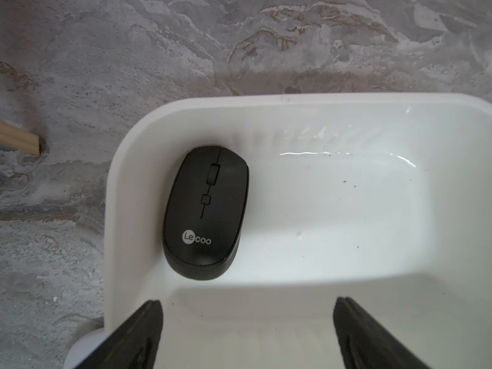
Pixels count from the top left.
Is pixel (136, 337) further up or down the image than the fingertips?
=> Down
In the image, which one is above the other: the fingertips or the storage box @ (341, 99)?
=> The storage box @ (341, 99)
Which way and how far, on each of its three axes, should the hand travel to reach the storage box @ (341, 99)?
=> Right: 5.3 centimetres, up: 7.7 centimetres, forward: 6.4 centimetres
